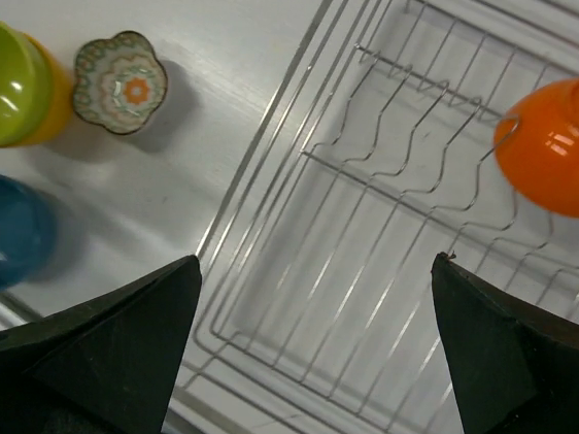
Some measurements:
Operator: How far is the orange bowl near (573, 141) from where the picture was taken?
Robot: 0.276 meters
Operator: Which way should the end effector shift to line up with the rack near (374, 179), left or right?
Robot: right
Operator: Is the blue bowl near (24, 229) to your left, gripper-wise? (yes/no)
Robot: yes
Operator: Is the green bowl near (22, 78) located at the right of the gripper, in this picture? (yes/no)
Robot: no
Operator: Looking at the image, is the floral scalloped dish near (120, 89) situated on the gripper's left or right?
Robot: left
